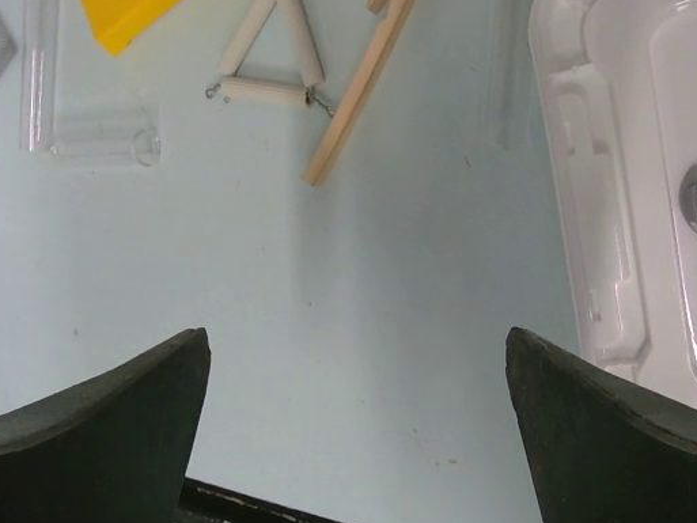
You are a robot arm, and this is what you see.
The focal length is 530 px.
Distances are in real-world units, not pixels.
How much is the distance from point <430, 59> to point <140, 4>? No need to be exact. Say it as you would aloud. Eighteen centimetres
Of point <238, 340> and point <457, 516>, which one is farther from the camera? Point <238, 340>
Estimate the distance from the camera to point <381, 364>. No need to be exact. Say it as you would aloud. Twenty-nine centimetres
For this photo, is point <595, 65> or point <430, 59> closer to the camera? Point <595, 65>
Please report the distance between the lens and point <401, 481>. No need to be exact. Say it as you would aloud. Twenty-nine centimetres
Work out how far point <140, 4> is from the camera's viewpoint. No need to be exact. Say it as you would aloud. Thirty-one centimetres
